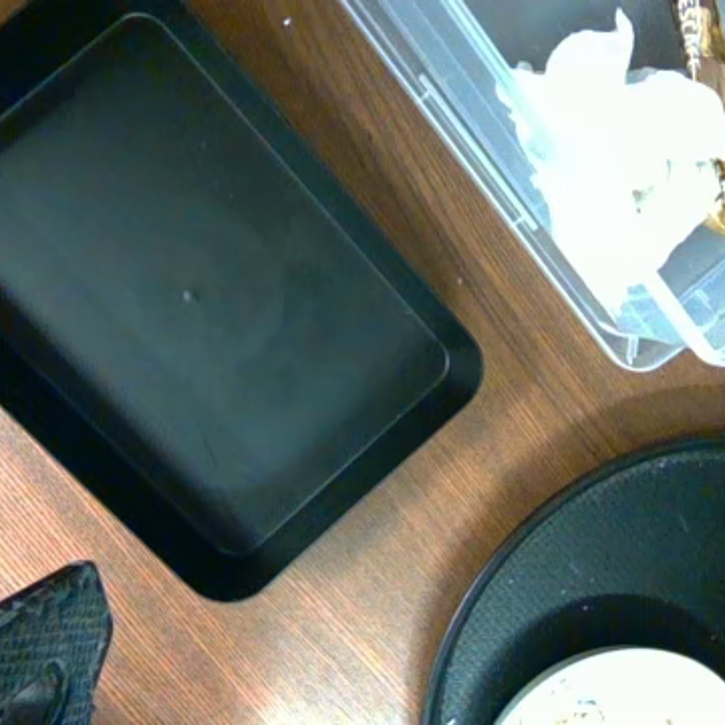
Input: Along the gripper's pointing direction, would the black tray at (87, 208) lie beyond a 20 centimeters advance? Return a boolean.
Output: true
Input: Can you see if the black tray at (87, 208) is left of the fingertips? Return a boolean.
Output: true
